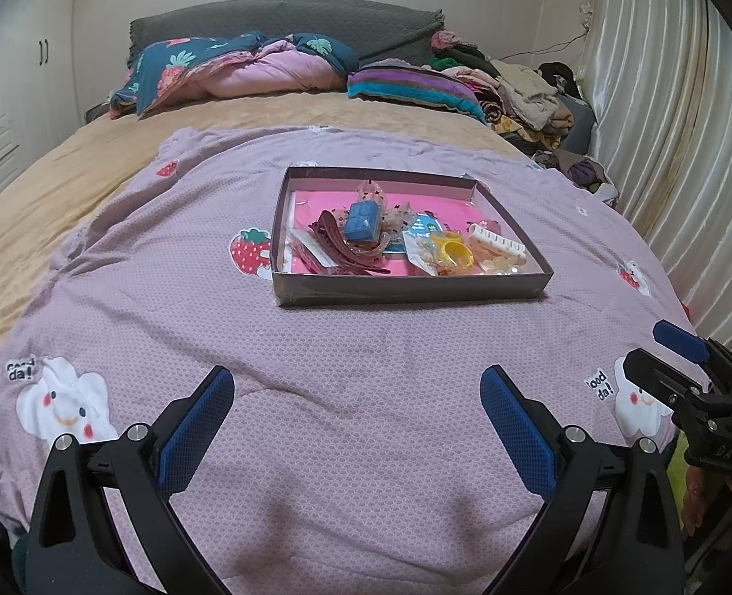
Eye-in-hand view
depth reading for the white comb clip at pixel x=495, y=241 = 323 mm
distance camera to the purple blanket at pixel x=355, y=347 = 245 mm
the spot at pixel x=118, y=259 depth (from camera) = 272 mm
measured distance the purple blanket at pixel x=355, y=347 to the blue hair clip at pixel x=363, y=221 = 130 mm
